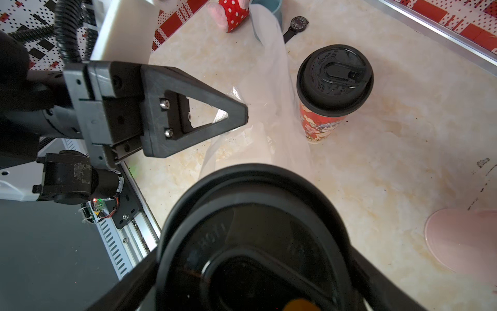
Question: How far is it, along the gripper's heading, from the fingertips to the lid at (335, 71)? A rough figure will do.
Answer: approx. 0.16 m

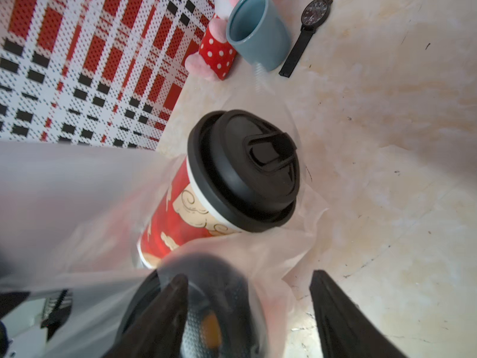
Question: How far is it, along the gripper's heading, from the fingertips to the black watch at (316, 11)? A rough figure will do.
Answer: approx. 0.30 m

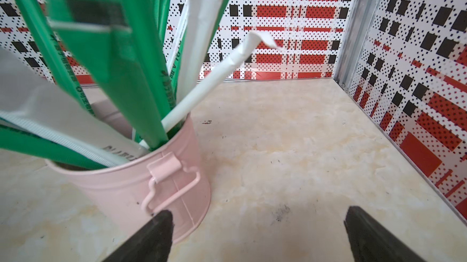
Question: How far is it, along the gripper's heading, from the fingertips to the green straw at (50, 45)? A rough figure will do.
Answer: approx. 0.07 m

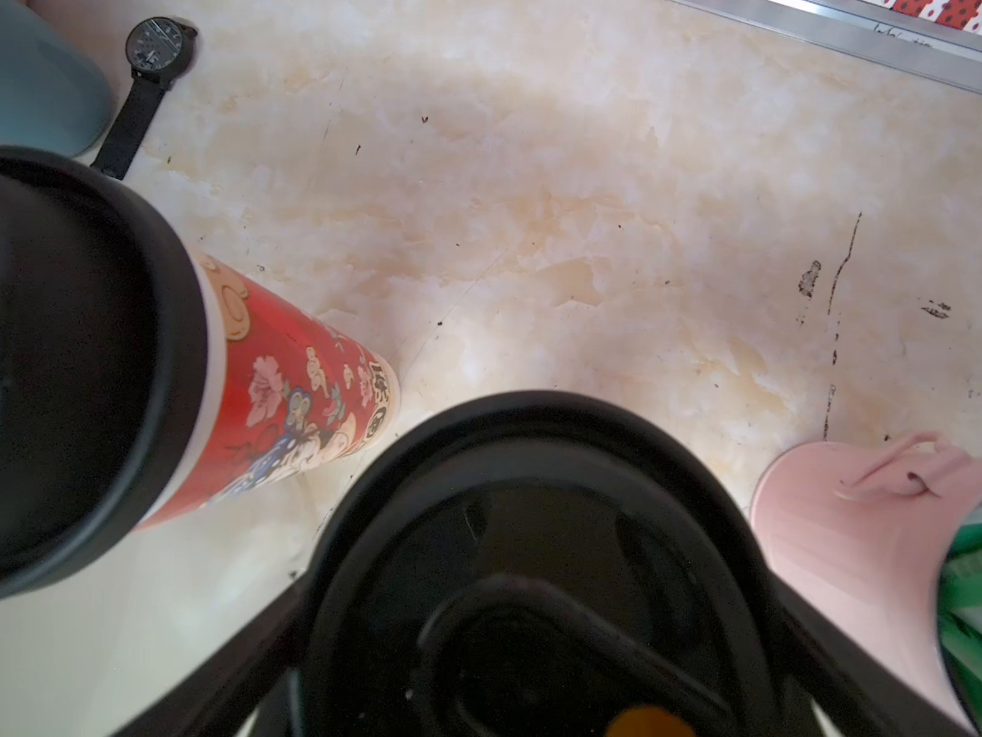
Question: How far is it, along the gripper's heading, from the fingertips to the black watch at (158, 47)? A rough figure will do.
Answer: approx. 0.28 m

